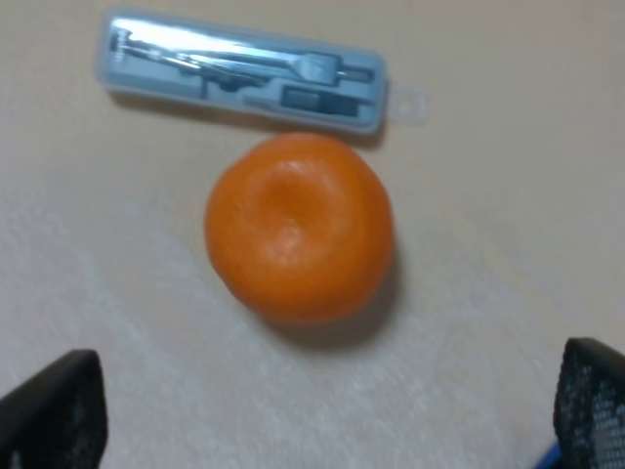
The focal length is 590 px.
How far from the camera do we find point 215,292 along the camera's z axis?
26.8 cm

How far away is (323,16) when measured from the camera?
272 mm

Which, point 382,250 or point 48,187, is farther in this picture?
point 48,187

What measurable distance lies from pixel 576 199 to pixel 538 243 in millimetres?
27

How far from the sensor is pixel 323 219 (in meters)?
0.210

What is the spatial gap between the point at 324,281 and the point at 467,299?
9.1cm

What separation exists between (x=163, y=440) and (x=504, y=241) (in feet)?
0.580

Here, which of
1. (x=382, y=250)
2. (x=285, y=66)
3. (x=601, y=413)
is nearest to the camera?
(x=601, y=413)

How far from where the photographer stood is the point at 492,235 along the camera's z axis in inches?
10.72

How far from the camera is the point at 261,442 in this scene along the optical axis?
0.266m

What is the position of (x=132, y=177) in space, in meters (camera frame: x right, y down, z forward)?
(-0.082, -0.026, 0.268)

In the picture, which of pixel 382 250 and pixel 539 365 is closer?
pixel 382 250

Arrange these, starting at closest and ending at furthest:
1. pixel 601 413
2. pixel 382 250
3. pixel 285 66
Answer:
pixel 601 413 → pixel 382 250 → pixel 285 66

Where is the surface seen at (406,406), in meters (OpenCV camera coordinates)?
(0.041, 0.077, 0.269)

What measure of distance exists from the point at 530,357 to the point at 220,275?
0.147 meters

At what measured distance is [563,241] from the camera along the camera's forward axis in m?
0.273

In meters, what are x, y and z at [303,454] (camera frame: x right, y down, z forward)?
(-0.005, 0.098, 0.267)

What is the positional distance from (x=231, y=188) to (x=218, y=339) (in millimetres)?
83

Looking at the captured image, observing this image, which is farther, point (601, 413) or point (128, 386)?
point (128, 386)

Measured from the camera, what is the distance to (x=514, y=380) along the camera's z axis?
0.271 m

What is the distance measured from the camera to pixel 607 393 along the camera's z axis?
0.311 feet

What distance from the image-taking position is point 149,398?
0.872ft

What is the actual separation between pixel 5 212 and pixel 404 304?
7.20 inches
